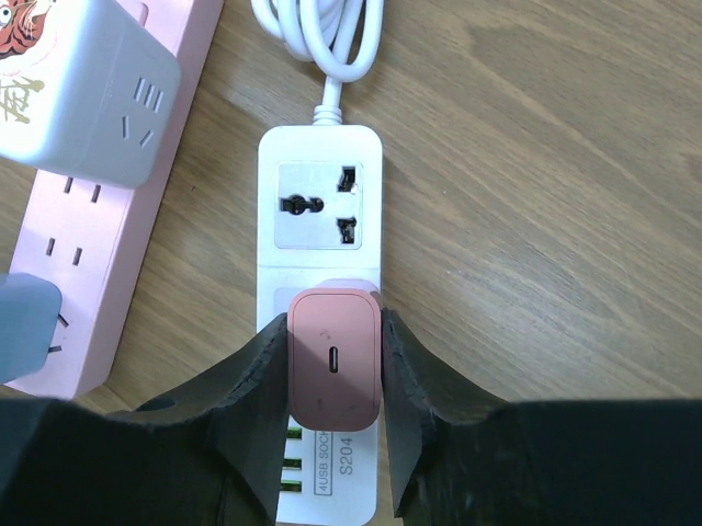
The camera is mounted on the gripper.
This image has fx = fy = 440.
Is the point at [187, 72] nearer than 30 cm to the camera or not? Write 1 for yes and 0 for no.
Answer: 1
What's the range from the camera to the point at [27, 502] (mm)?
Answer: 34 mm
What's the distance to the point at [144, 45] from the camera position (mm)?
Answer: 142 mm
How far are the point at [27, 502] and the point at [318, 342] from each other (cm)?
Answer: 9.5 cm
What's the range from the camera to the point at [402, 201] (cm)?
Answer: 19.1 cm
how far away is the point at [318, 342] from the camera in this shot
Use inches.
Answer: 5.0 in
